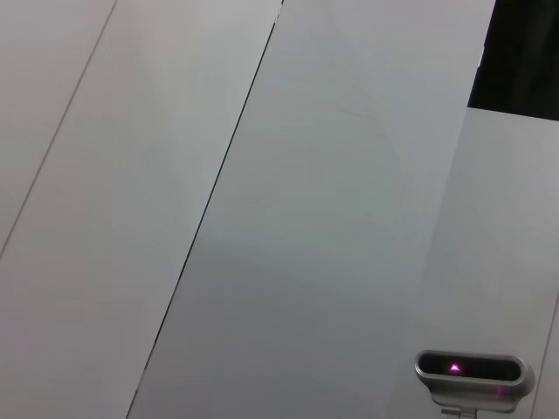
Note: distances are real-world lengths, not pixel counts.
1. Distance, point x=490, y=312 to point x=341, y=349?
around 25.5 in
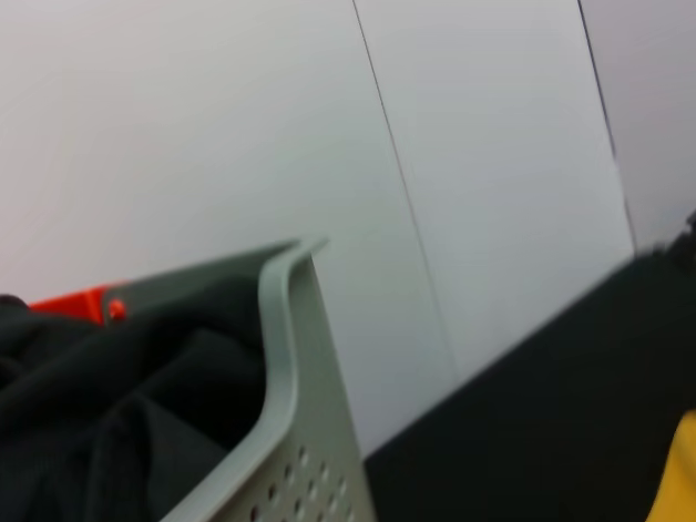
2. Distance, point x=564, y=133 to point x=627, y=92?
around 4.4 in
